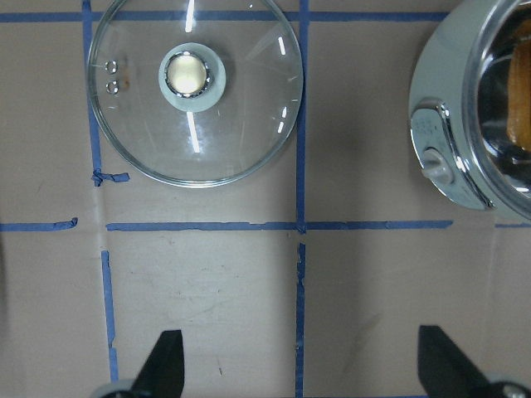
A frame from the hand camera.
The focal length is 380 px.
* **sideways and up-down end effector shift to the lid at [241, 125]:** 4 centimetres left, 11 centimetres up
